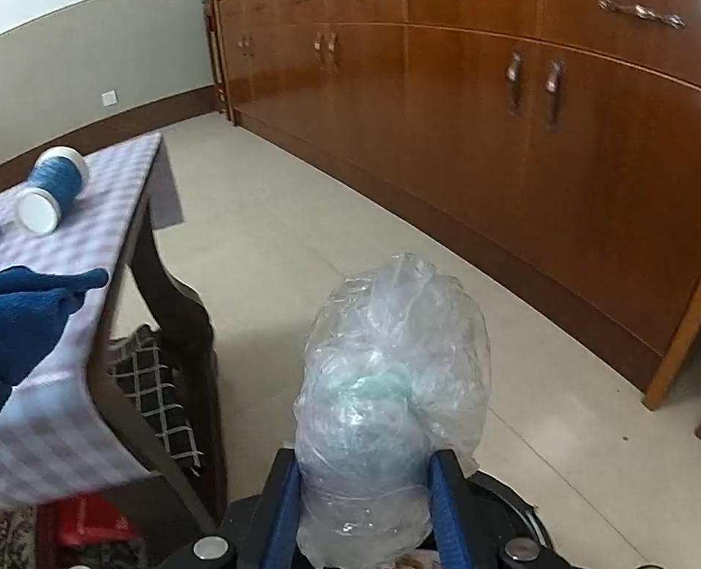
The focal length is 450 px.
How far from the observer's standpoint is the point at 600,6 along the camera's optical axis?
0.517 m

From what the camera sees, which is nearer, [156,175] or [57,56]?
[156,175]

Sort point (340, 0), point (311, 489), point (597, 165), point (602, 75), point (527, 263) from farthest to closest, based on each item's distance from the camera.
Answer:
point (340, 0), point (527, 263), point (597, 165), point (602, 75), point (311, 489)

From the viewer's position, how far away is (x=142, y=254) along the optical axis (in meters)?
0.652

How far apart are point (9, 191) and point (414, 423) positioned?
0.744 meters

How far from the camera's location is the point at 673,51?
1.481 ft

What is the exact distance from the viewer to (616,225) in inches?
25.92

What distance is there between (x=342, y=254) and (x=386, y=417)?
1053mm

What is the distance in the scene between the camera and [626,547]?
48.1cm

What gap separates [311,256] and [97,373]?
930mm

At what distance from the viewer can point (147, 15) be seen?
214.7 cm

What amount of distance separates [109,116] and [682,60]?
9.219 ft

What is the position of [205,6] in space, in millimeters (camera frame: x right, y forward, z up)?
(-850, 2209, 1675)

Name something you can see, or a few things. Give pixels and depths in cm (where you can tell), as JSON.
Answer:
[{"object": "round black trash bin", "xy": [513, 501]}, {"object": "crumpled clear plastic bag", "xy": [395, 384]}, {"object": "long wooden sideboard", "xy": [542, 83], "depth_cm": 68.6}]

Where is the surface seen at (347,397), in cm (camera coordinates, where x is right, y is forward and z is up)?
(-0.1, 10.8, -2.8)

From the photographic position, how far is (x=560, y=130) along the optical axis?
0.695 m

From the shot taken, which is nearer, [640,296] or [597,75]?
[597,75]

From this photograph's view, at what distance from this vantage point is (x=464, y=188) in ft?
3.204
